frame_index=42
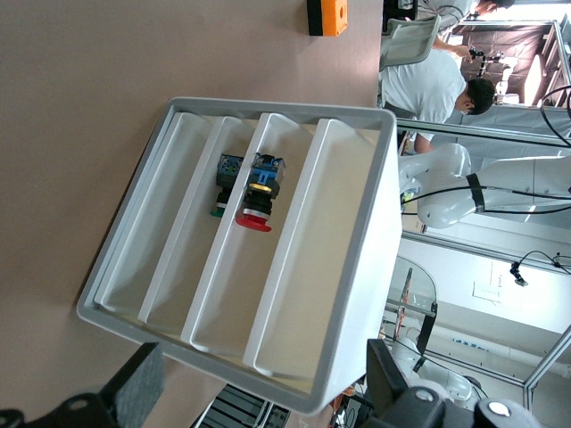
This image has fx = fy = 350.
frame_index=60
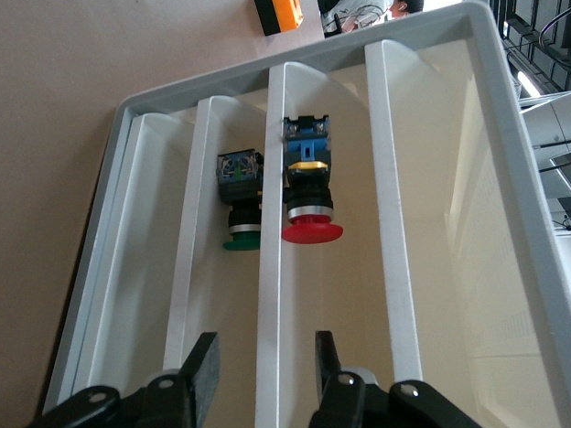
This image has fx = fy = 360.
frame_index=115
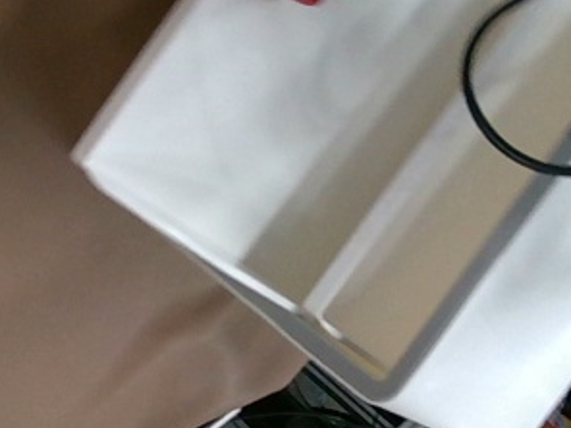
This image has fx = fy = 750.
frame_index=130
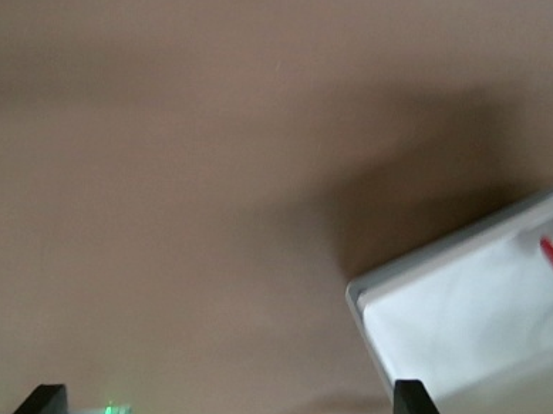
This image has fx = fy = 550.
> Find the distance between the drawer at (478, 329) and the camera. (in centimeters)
About 44.5 cm
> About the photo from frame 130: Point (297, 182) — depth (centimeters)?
About 49.5 cm
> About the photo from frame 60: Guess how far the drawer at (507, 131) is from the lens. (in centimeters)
About 18.1 cm
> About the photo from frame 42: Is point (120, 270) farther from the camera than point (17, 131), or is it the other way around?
Point (120, 270)
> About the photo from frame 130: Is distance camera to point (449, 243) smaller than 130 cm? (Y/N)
Y
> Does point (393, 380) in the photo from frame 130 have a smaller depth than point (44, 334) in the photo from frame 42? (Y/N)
N
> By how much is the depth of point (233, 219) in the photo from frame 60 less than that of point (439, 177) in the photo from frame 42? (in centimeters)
57.8 cm
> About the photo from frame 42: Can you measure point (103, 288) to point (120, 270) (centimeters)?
About 2.6 cm
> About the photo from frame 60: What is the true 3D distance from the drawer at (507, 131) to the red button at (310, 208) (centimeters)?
About 11.2 cm
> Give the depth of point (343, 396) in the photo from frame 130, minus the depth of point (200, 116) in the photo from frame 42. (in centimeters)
28.0 cm
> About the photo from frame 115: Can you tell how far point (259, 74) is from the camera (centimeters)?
About 40.2 cm
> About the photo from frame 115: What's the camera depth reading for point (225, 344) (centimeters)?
About 80.4 cm
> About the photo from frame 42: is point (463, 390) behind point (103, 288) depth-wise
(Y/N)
Y
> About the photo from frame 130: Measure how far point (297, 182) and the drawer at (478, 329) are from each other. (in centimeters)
About 19.2 cm
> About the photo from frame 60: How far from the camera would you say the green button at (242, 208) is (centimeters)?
About 28.2 cm
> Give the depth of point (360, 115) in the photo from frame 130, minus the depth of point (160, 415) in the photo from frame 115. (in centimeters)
-32.5 cm
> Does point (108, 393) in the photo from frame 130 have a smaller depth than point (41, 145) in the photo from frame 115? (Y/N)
N
